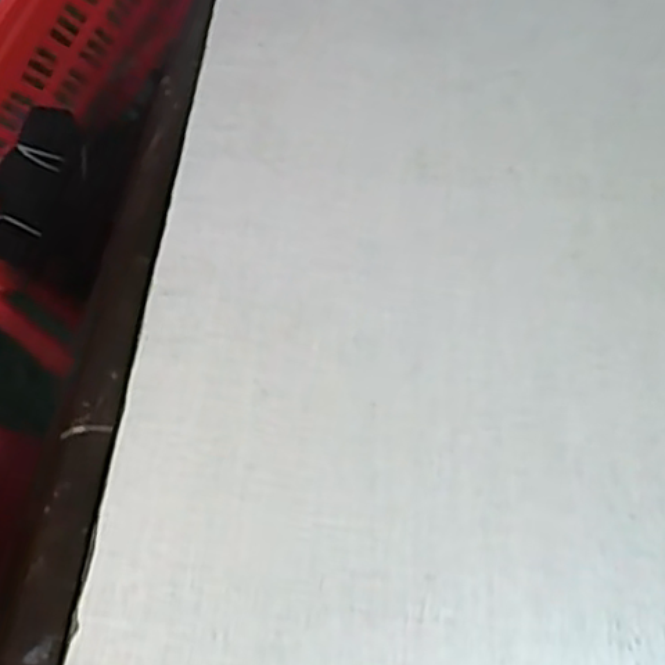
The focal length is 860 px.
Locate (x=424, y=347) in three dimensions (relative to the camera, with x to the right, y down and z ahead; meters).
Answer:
(0.031, 0.005, 0.291)

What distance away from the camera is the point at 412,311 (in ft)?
0.980

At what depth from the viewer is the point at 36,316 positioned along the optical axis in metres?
0.768

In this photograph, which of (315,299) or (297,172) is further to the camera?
(297,172)

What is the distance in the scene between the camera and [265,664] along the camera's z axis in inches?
9.21

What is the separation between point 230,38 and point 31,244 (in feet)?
1.913

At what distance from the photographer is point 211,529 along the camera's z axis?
0.822ft

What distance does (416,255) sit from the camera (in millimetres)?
310

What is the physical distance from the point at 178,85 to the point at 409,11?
111 millimetres

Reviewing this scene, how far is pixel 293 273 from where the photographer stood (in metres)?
0.304

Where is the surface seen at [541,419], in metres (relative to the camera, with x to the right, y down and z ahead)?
(0.067, 0.027, 0.279)

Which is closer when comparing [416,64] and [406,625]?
[406,625]

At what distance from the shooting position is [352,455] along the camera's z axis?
0.268 meters

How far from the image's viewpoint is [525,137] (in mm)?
346

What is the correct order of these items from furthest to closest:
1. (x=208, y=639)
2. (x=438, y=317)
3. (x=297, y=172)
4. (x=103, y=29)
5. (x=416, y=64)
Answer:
(x=103, y=29) > (x=416, y=64) > (x=297, y=172) > (x=438, y=317) > (x=208, y=639)

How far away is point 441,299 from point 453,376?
0.099 ft

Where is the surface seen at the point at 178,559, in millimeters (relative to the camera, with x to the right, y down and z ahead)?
(-43, 63, 245)

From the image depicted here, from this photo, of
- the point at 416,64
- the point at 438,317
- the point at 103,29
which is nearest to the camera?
the point at 438,317

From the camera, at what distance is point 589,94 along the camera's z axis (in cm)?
36.1

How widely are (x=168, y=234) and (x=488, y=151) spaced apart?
0.131 metres

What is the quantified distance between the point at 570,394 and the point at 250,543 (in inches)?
4.53

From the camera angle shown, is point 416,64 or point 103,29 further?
point 103,29

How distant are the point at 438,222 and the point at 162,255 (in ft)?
0.336
